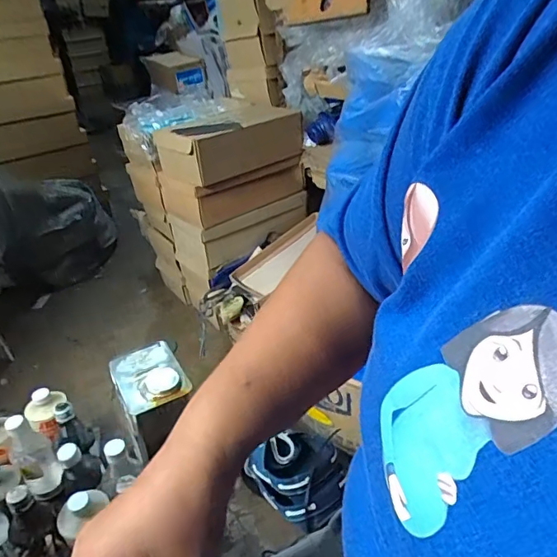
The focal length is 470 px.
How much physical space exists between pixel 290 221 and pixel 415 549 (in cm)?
107.2

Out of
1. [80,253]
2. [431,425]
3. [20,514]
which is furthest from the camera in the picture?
[80,253]

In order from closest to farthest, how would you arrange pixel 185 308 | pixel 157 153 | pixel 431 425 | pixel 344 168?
pixel 431 425
pixel 344 168
pixel 157 153
pixel 185 308

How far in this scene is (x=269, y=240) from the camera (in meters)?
1.20

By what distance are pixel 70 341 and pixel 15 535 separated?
60.9cm

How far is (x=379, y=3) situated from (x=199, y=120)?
0.49 m

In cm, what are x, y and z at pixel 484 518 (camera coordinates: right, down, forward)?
(6.4, 7.5, 14.6)

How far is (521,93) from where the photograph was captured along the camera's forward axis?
0.588 feet

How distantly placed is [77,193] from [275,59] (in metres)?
0.79

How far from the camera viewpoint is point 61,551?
0.66 meters

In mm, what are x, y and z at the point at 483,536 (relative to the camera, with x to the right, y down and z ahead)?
(63, 79, 144)

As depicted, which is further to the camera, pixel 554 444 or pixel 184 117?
pixel 184 117

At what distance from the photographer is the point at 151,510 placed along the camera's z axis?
0.25 metres

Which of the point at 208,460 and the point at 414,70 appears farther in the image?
the point at 414,70

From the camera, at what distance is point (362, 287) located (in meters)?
0.33

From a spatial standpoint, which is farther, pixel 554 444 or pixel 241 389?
pixel 241 389

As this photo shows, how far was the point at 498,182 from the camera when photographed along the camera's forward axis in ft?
0.61

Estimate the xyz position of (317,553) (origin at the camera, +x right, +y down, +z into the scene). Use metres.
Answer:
(0.027, 0.191, 0.325)

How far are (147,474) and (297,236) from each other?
984 mm

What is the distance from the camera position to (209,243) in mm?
1093

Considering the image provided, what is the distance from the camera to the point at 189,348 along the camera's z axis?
120.2 cm

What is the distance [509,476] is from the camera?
145 millimetres

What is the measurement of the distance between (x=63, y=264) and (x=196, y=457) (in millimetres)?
1392
